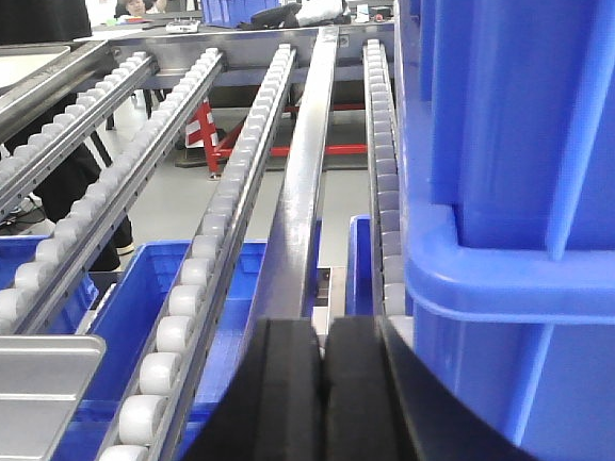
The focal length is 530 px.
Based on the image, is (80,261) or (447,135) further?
(80,261)

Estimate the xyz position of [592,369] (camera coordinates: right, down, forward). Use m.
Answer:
(0.112, 0.055, 0.209)

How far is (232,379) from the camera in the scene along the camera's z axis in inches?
3.63

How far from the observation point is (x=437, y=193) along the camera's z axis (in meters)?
0.202

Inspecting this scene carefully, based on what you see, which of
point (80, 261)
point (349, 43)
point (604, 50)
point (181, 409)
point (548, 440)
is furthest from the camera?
point (349, 43)

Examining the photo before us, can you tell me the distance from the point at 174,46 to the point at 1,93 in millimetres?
300

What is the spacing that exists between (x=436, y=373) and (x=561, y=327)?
67 mm

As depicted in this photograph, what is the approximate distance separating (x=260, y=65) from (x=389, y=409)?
3.177ft

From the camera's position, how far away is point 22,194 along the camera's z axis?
0.649m

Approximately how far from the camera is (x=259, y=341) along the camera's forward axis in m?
0.102

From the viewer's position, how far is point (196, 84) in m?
0.853

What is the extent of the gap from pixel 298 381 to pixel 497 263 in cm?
10.8

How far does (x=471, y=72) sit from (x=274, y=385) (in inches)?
4.94

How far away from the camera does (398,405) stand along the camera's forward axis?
0.275 ft

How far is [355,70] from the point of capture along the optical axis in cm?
97.4

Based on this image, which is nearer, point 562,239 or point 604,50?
point 604,50

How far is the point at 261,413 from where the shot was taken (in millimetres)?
82

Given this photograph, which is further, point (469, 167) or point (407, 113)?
point (407, 113)

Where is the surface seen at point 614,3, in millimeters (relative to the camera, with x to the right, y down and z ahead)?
(80, -59, 134)

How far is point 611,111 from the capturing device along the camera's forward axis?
0.490 ft

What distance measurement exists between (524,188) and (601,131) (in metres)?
0.029

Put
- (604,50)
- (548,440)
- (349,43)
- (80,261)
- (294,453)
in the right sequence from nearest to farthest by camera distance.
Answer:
(294,453) < (604,50) < (548,440) < (80,261) < (349,43)

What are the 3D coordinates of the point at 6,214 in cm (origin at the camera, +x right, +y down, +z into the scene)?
(-35.7, -1.9, 63.7)
